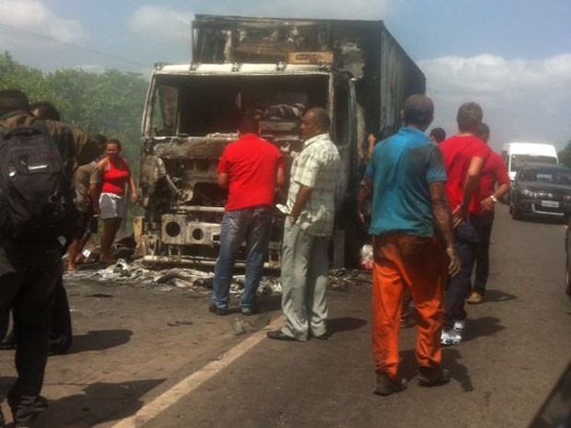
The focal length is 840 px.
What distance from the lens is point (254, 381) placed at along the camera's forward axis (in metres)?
5.85

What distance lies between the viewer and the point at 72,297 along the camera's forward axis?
30.2ft

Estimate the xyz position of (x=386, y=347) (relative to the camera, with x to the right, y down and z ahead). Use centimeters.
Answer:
(68, 90, 566)

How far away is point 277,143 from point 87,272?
10.00 feet

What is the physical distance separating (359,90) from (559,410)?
11085mm

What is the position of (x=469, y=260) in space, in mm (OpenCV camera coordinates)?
(1592, 399, 7285)

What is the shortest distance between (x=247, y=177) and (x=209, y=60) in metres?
4.67

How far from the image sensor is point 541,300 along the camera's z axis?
9.75 m

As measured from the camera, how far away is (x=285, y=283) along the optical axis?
7.18 metres

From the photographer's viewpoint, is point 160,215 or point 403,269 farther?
point 160,215

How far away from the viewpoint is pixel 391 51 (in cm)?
1425

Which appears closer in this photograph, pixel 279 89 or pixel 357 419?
pixel 357 419

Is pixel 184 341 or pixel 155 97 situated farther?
pixel 155 97

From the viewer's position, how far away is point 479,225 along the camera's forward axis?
7887 mm

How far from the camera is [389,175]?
575cm

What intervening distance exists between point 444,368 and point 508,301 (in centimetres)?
353

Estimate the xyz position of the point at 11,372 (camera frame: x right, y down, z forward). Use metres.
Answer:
(-1.94, 1.12, 5.96)

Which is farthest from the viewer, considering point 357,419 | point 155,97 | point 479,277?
point 155,97

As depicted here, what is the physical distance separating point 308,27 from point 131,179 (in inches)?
134

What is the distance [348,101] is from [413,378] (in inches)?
223

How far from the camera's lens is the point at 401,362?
6527 millimetres

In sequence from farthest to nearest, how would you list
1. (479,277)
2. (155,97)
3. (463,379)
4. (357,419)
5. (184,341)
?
1. (155,97)
2. (479,277)
3. (184,341)
4. (463,379)
5. (357,419)

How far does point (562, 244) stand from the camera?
16.9 m
